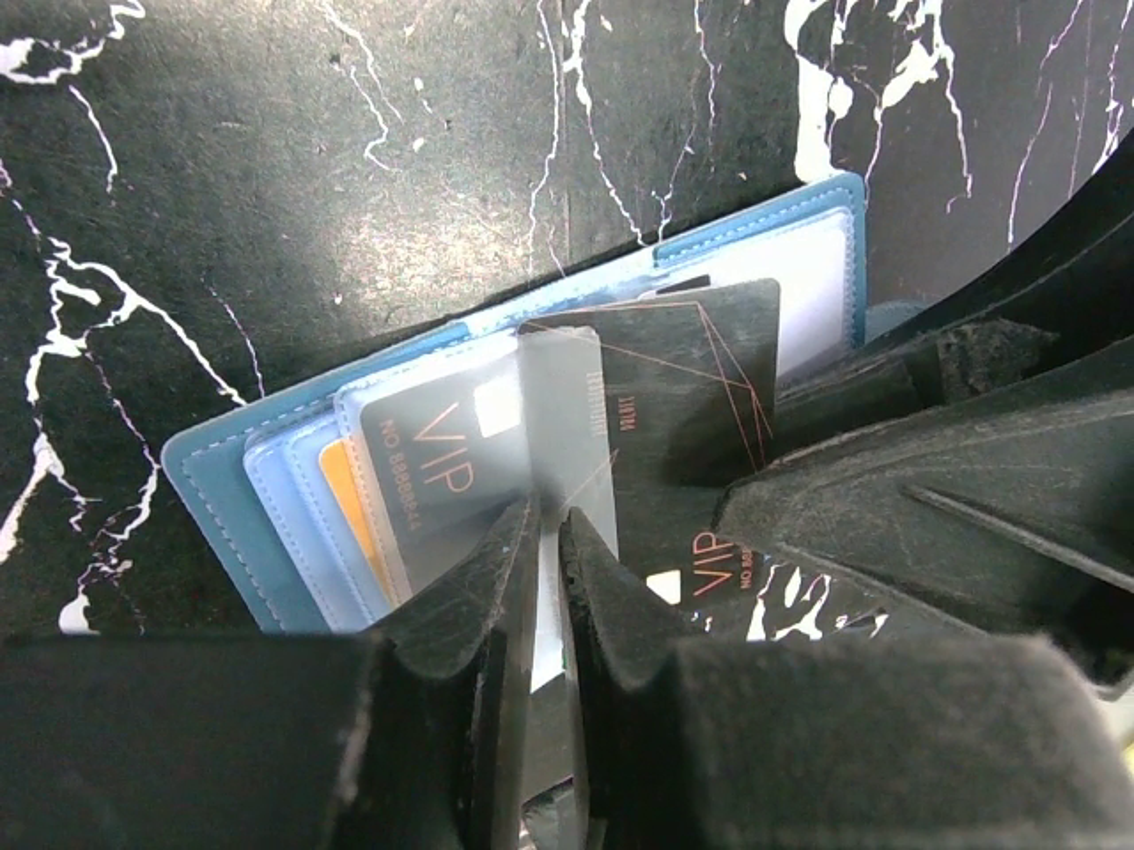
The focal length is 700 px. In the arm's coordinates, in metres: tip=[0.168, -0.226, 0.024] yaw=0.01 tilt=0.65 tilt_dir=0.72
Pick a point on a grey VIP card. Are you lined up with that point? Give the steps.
Grey VIP card: at (434, 470)
Where the gripper would land if it went straight down: (520, 492)
Offset right in the picture ≈ -0.023 m
Offset up in the picture ≈ 0.017 m
Picture right, in the arm's axes = (cos(yaw), sin(yaw)) = (cos(0.01), sin(0.01)) = (1.000, 0.010)
Picture up, in the arm's axes = (-sin(yaw), cos(yaw)) = (-0.010, 1.000)
Move = offset right * picture right + offset up * picture up = -0.023 * (1.000, 0.010) + 0.017 * (-0.010, 1.000) = (-0.023, 0.017) m
New position = tip + move = (0.168, -0.226) + (-0.023, 0.017) = (0.145, -0.209) m
Distance to move = sqrt((-0.023)^2 + 0.017^2) = 0.029 m
Lined up (within 0.02 m)? 0.029 >= 0.02, so no
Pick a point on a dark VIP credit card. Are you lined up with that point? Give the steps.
Dark VIP credit card: at (699, 381)
Where the gripper would land if it went straight down: (520, 492)
Offset right in the picture ≈ 0.034 m
Offset up in the picture ≈ 0.027 m
Picture right, in the arm's axes = (cos(yaw), sin(yaw)) = (cos(0.01), sin(0.01)) = (1.000, 0.010)
Picture up, in the arm's axes = (-sin(yaw), cos(yaw)) = (-0.010, 1.000)
Move = offset right * picture right + offset up * picture up = 0.034 * (1.000, 0.010) + 0.027 * (-0.010, 1.000) = (0.034, 0.027) m
New position = tip + move = (0.168, -0.226) + (0.034, 0.027) = (0.202, -0.199) m
Distance to move = sqrt(0.034^2 + 0.027^2) = 0.043 m
Lined up (within 0.02 m)? 0.043 >= 0.02, so no
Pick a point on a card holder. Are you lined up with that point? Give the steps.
Card holder: at (229, 512)
Where the gripper would land if it went straight down: (520, 492)
Offset right in the picture ≈ -0.060 m
Offset up in the picture ≈ 0.017 m (measured parallel to the ground, though from here the point appears below the landing spot)
Picture right, in the arm's axes = (cos(yaw), sin(yaw)) = (cos(0.01), sin(0.01)) = (1.000, 0.010)
Picture up, in the arm's axes = (-sin(yaw), cos(yaw)) = (-0.010, 1.000)
Move = offset right * picture right + offset up * picture up = -0.060 * (1.000, 0.010) + 0.017 * (-0.010, 1.000) = (-0.060, 0.016) m
New position = tip + move = (0.168, -0.226) + (-0.060, 0.016) = (0.108, -0.210) m
Distance to move = sqrt((-0.060)^2 + 0.016^2) = 0.062 m
Lined up (within 0.02 m)? 0.062 >= 0.02, so no
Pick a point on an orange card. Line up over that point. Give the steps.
Orange card: at (355, 512)
Where the gripper would land if it went straight down: (520, 492)
Offset right in the picture ≈ -0.039 m
Offset up in the picture ≈ 0.012 m (measured parallel to the ground, though from here the point appears below the landing spot)
Picture right, in the arm's axes = (cos(yaw), sin(yaw)) = (cos(0.01), sin(0.01)) = (1.000, 0.010)
Picture up, in the arm's axes = (-sin(yaw), cos(yaw)) = (-0.010, 1.000)
Move = offset right * picture right + offset up * picture up = -0.039 * (1.000, 0.010) + 0.012 * (-0.010, 1.000) = (-0.039, 0.012) m
New position = tip + move = (0.168, -0.226) + (-0.039, 0.012) = (0.129, -0.214) m
Distance to move = sqrt((-0.039)^2 + 0.012^2) = 0.041 m
Lined up to begin with (within 0.02 m)? 0.041 >= 0.02, so no
